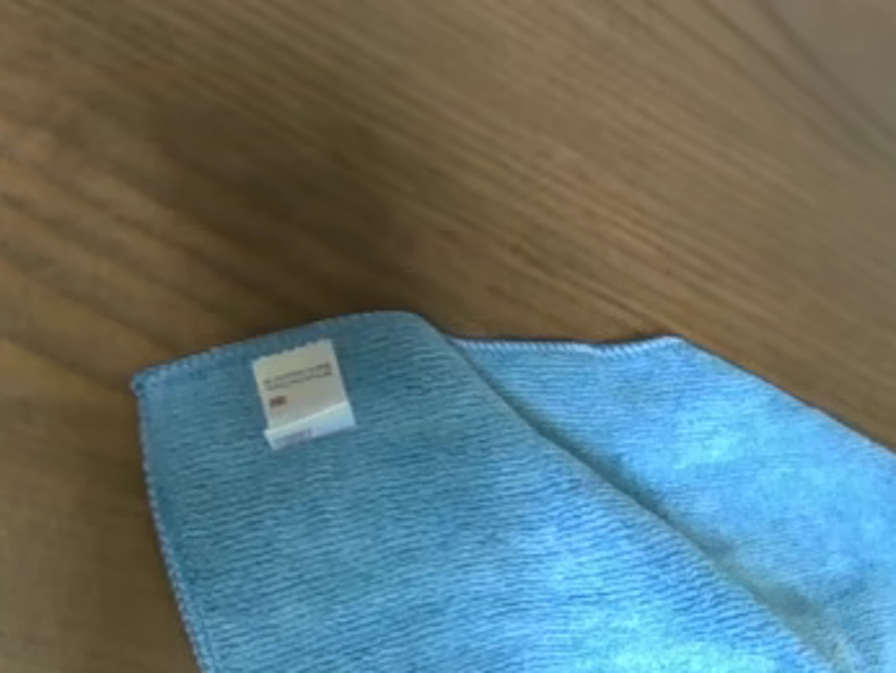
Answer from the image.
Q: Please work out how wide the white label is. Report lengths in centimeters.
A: Approximately 2.1 cm
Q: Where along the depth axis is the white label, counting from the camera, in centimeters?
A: Approximately 20.8 cm
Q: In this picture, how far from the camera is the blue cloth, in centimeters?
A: Approximately 21.5 cm
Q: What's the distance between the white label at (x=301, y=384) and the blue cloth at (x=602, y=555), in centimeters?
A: Approximately 8.8 cm
